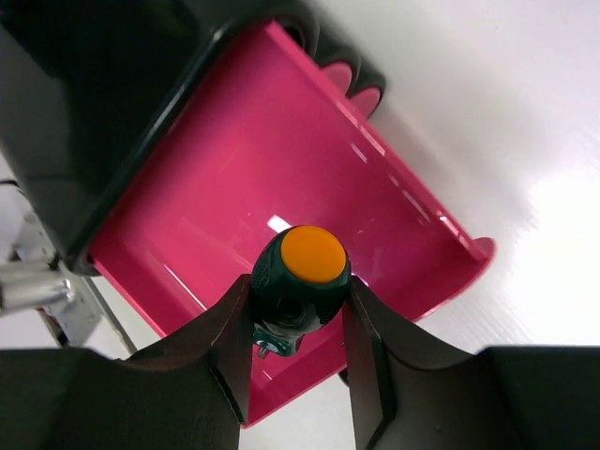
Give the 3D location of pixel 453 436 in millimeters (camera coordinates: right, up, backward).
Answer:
(19, -26, -47)

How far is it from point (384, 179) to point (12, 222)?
60.1 cm

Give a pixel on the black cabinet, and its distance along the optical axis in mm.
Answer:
(85, 104), 178 mm

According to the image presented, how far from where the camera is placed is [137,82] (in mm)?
161

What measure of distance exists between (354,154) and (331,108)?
0.076 ft

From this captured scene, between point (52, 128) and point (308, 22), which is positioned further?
point (52, 128)

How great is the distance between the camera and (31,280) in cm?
46.2

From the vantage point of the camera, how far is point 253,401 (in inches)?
8.86

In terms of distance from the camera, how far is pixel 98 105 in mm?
174

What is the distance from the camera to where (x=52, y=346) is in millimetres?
540

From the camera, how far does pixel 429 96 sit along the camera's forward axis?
0.277 metres

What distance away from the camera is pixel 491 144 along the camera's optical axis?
0.261 meters

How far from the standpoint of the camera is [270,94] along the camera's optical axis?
17.2cm

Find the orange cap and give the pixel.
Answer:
(314, 254)

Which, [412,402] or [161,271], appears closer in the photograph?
[412,402]

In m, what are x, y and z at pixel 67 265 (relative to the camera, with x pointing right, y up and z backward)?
(-0.133, -0.020, -0.203)

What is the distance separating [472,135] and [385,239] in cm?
14.0

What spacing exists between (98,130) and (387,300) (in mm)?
164

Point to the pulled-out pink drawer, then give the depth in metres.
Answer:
(263, 159), 0.192 metres

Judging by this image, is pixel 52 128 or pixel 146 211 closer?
pixel 52 128
